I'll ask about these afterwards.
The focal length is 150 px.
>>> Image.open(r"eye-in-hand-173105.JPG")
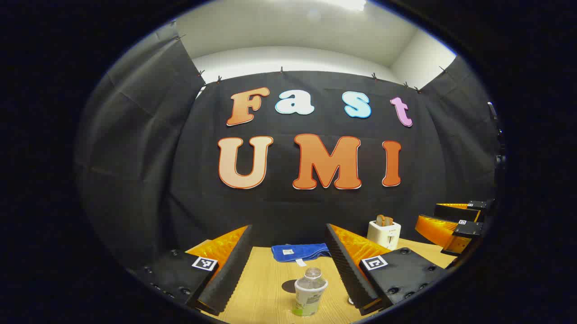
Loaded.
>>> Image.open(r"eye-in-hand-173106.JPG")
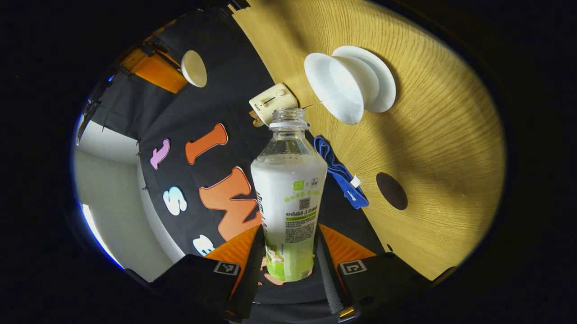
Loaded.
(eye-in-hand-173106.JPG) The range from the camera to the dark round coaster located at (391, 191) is 20.7cm.
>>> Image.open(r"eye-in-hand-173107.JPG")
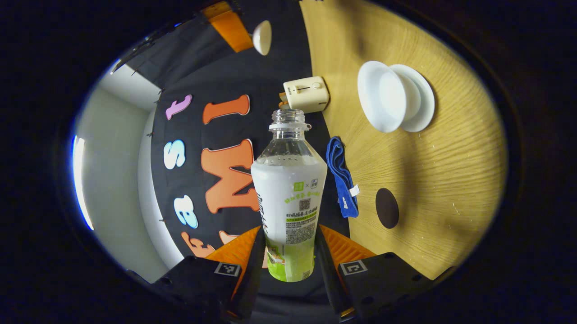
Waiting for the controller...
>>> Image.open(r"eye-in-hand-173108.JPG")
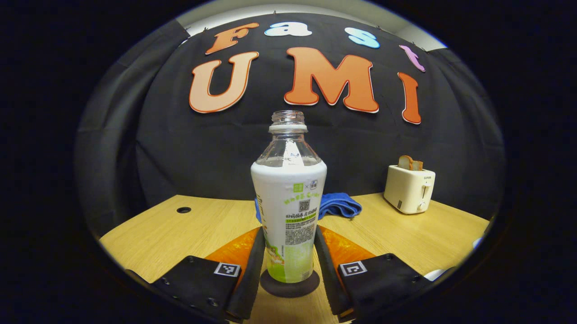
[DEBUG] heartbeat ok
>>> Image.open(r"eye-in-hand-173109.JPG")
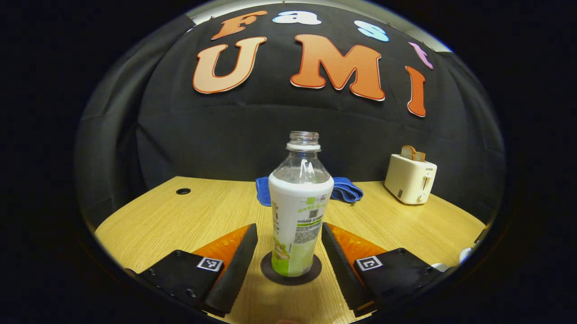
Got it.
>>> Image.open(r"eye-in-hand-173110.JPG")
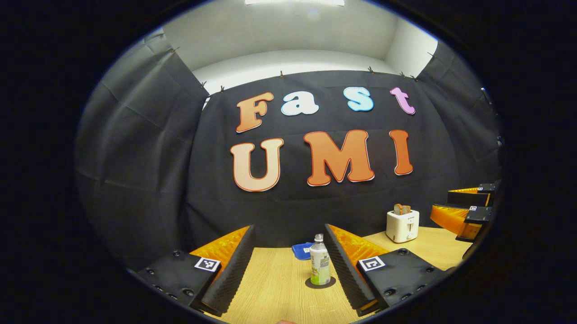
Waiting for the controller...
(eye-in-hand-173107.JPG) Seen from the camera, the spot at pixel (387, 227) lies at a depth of 20.1cm.
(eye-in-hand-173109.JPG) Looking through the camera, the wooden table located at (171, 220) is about 20.8cm away.
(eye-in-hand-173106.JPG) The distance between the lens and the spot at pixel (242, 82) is 55.6cm.
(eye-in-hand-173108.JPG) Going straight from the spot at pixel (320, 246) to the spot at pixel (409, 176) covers 39.3cm.
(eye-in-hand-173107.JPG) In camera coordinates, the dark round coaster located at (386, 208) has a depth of 21.0cm.
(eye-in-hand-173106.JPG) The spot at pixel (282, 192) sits 8.2cm from the camera.
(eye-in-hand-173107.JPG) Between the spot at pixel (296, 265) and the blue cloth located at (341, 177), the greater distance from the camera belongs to the blue cloth located at (341, 177).
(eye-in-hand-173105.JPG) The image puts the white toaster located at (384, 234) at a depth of 42.2cm.
